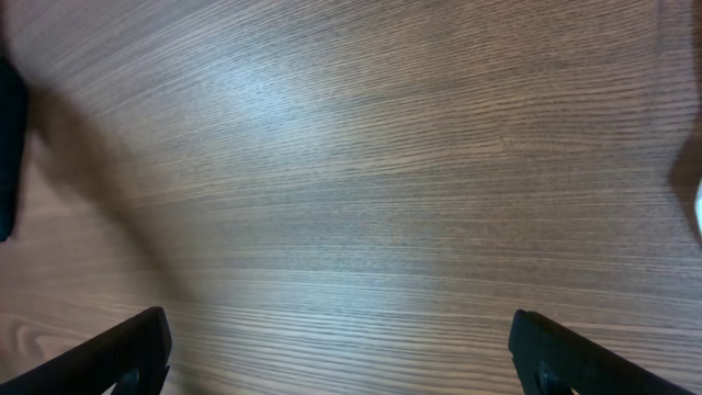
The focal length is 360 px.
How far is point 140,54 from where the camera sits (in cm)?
32.2

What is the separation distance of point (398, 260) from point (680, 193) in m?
0.18

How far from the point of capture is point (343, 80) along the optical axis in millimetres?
253

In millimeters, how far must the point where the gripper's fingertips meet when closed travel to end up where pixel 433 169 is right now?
173

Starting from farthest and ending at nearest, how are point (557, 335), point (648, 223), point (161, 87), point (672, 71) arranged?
1. point (161, 87)
2. point (648, 223)
3. point (672, 71)
4. point (557, 335)

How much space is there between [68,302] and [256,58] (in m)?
0.52

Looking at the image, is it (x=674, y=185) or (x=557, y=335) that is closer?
(x=557, y=335)

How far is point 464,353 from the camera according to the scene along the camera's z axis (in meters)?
0.28

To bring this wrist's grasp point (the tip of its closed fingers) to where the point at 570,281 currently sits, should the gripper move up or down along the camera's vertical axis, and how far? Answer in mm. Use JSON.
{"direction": "down", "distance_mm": 21}

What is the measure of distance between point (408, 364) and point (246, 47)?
29.7 cm

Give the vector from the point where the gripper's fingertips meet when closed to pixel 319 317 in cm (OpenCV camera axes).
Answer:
(-2.6, 7.9, 24.0)

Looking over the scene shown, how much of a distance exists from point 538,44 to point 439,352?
0.24 m

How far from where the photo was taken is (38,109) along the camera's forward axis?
413 mm

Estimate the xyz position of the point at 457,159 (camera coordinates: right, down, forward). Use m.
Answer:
(0.074, -0.025, 0.239)

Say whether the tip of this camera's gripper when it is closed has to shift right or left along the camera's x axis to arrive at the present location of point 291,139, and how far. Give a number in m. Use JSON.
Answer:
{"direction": "left", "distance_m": 0.045}

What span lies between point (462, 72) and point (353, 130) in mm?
84

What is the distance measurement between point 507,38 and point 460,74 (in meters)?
0.03

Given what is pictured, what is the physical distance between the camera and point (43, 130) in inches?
16.62

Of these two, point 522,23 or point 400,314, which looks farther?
point 400,314

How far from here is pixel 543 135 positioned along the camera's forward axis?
8.43 inches

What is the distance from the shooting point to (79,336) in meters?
0.56

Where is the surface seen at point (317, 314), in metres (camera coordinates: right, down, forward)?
(-0.028, 0.111, 0.335)

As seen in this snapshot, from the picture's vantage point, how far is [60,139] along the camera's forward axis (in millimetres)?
414

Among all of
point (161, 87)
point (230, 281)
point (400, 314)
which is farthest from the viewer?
point (230, 281)

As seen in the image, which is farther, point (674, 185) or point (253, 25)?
point (253, 25)

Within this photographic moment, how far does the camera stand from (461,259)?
26.0cm

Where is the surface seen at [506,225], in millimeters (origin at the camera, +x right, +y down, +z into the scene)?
(107, 20, 240)
